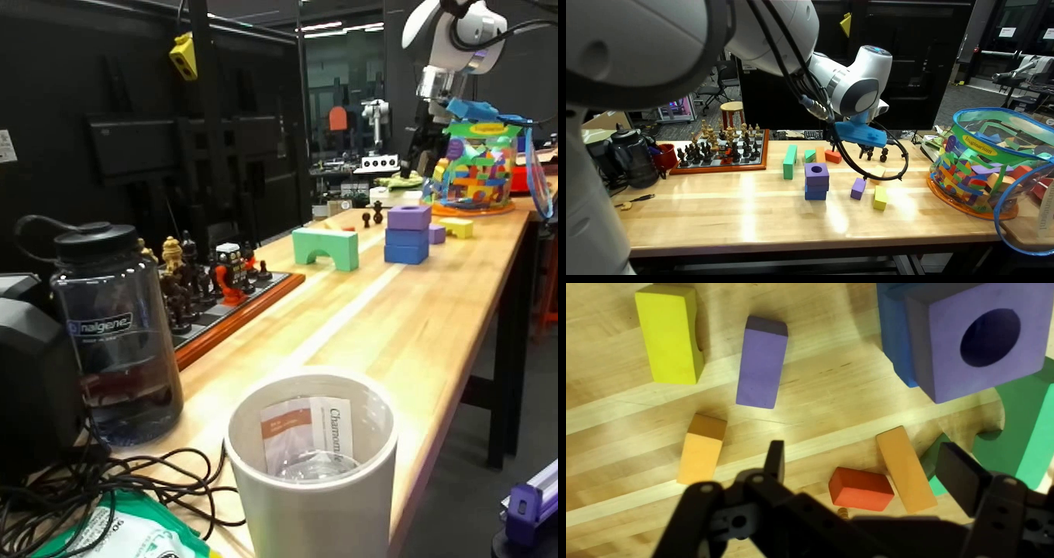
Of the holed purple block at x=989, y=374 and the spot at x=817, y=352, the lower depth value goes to the holed purple block at x=989, y=374.
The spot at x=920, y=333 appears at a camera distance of 18.3 centimeters.
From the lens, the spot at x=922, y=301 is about 16.7 centimeters away.
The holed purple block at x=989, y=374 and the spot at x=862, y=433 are 18.1 centimeters apart.
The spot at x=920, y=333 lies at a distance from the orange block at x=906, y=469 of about 20.0 centimeters.
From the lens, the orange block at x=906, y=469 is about 34.0 centimeters away.
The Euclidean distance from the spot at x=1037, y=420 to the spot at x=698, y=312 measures 33.3 centimeters.
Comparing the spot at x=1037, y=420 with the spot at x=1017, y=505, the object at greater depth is the spot at x=1037, y=420.
